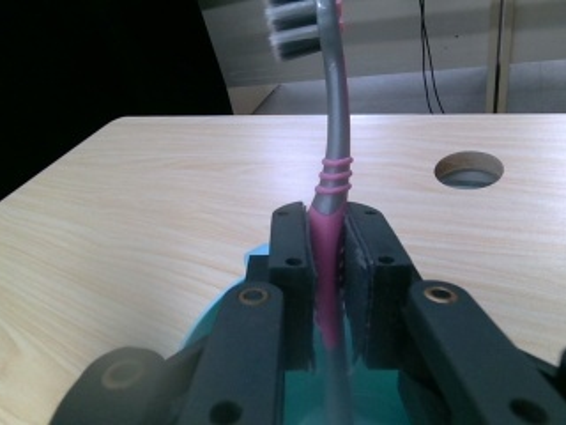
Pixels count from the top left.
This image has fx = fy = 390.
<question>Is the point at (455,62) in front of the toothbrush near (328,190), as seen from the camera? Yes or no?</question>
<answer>no</answer>
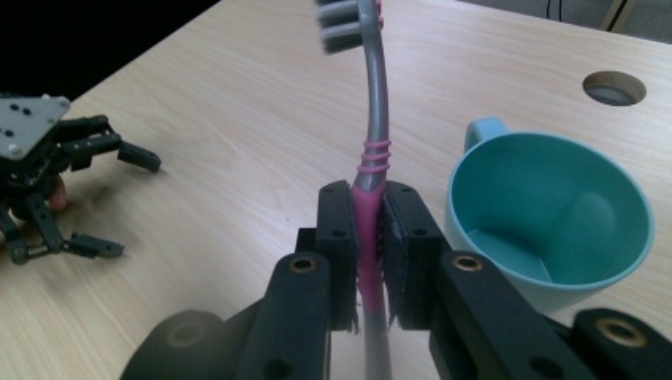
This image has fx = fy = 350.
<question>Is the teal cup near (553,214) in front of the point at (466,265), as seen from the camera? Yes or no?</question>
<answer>no</answer>
